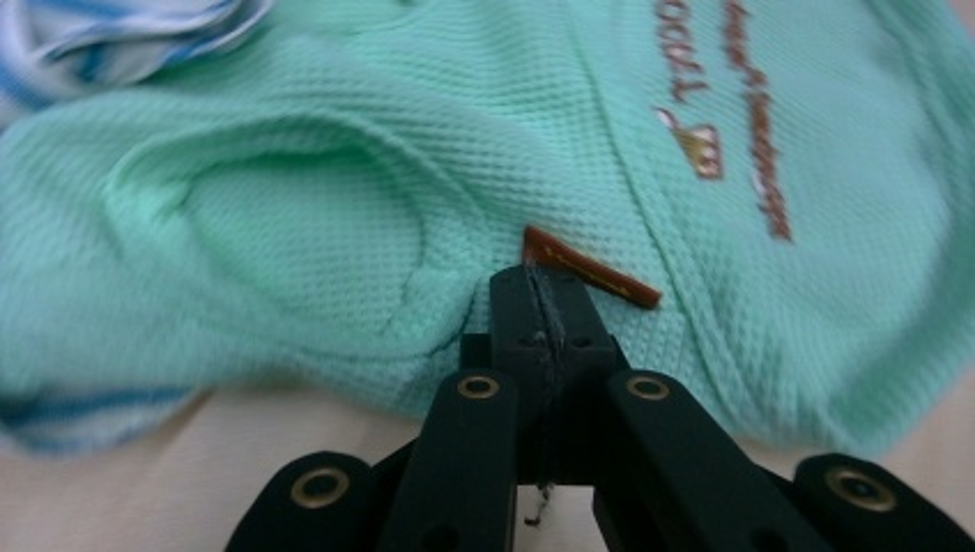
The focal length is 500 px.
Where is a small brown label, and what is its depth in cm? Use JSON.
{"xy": [546, 251], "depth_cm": 10.4}
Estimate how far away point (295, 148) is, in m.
0.107
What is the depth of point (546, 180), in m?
0.101
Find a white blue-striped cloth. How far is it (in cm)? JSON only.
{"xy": [83, 47], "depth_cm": 10.3}
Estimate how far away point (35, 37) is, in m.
0.108
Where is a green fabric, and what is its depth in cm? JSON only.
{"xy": [270, 208], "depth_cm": 10.3}
